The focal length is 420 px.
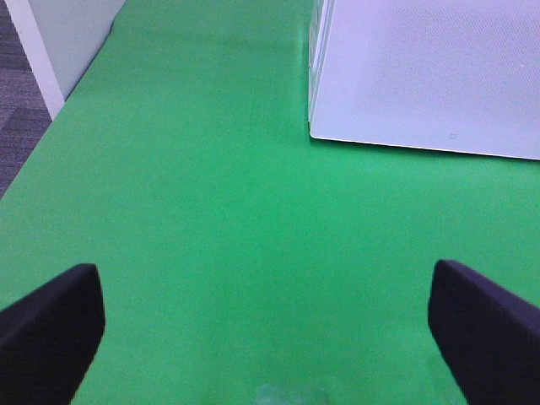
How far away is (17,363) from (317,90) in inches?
17.04

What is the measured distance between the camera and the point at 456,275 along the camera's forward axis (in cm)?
10.8

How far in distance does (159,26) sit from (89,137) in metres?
0.295

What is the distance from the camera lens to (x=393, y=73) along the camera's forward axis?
453 mm

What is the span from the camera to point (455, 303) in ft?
0.353

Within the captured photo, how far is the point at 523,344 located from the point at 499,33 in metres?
0.422

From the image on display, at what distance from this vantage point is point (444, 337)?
11.4 centimetres

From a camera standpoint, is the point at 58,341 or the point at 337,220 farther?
the point at 337,220

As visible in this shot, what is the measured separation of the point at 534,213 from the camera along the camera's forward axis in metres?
0.476

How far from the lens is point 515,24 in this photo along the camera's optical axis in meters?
0.412

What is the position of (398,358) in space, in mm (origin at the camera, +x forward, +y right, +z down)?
(361, 112, 150)

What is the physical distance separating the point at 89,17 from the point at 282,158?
39.1 centimetres

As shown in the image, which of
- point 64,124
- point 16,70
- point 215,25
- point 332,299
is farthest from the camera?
point 16,70

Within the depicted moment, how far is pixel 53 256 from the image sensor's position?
417 mm

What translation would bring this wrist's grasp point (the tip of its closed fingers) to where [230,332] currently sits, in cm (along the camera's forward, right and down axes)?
(25.2, -3.4, 10.0)

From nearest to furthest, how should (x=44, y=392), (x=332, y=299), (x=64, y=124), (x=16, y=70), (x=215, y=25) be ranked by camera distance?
(x=44, y=392), (x=332, y=299), (x=64, y=124), (x=215, y=25), (x=16, y=70)

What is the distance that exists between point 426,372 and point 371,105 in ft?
0.925

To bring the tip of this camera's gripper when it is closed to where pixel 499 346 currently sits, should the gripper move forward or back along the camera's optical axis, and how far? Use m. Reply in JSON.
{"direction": "back", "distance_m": 0.030}

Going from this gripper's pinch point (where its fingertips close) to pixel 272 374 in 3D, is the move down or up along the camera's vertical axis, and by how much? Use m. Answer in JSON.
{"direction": "down", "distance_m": 0.127}

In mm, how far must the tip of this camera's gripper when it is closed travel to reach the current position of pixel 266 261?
304

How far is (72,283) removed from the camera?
103 millimetres

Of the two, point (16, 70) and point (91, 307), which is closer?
point (91, 307)

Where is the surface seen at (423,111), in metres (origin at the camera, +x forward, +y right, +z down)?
(0.488, 0.180, -0.084)

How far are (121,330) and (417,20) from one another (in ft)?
1.319

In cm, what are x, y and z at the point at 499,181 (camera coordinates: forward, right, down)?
(50.7, 27.8, -0.3)

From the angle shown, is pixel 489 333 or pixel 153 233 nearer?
pixel 489 333

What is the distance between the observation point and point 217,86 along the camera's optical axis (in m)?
0.618
